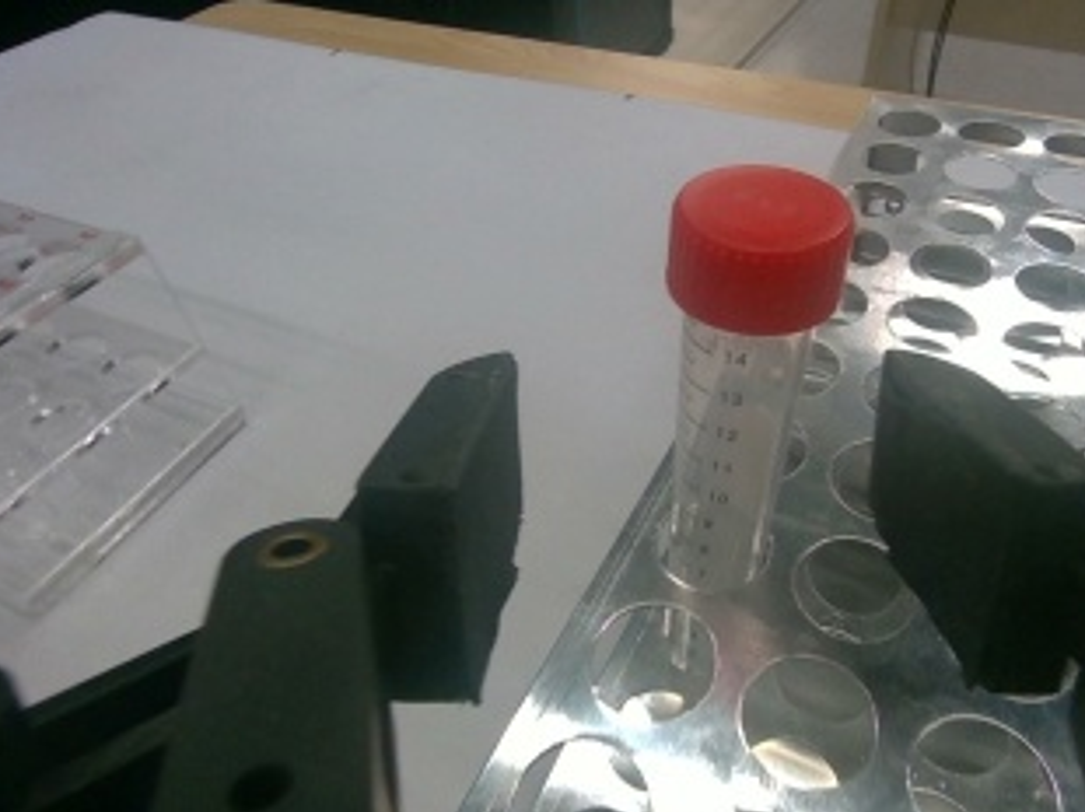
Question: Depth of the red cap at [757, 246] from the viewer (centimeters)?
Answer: It's 8.2 cm away.

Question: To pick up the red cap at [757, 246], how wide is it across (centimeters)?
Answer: Approximately 2.0 cm.

